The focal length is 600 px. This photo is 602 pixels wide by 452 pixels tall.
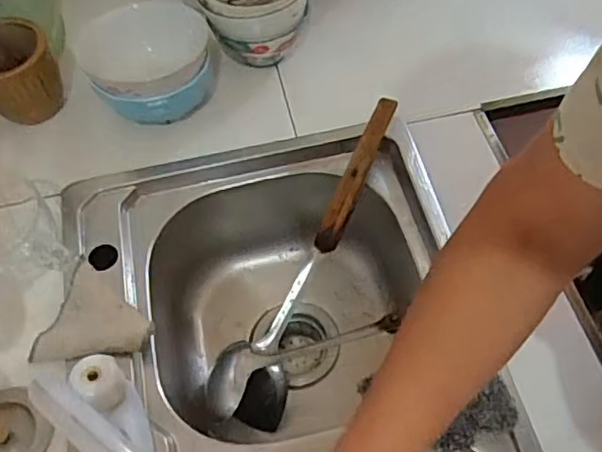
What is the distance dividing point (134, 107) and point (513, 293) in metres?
0.475

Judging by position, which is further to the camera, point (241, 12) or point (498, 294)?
point (241, 12)

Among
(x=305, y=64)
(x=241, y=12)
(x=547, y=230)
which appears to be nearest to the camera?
(x=547, y=230)

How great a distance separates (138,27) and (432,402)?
1.787ft

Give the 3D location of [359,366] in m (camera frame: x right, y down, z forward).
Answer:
(0.071, 0.169, 0.715)

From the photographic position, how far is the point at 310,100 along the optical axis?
1.017m

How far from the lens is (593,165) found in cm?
31.9

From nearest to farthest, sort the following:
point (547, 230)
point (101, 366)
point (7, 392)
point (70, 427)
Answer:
1. point (70, 427)
2. point (547, 230)
3. point (101, 366)
4. point (7, 392)

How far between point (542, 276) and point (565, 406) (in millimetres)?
229

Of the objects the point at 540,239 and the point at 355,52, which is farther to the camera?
the point at 355,52

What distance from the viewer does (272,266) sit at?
79.1 cm

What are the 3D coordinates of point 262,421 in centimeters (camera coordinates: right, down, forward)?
(-4.5, 22.8, 69.8)

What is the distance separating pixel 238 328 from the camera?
77.7 cm

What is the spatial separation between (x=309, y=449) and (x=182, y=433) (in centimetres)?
11.8

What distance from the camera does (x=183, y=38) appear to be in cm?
71.1

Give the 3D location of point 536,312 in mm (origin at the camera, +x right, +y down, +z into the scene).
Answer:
(159, 58, 398)

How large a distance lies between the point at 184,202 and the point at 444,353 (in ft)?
1.291

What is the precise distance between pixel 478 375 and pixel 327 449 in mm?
202

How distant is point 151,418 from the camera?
55.4cm

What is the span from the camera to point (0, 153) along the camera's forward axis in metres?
0.691

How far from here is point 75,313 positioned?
58.8 centimetres

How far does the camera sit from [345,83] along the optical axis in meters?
1.039

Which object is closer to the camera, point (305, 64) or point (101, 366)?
point (101, 366)
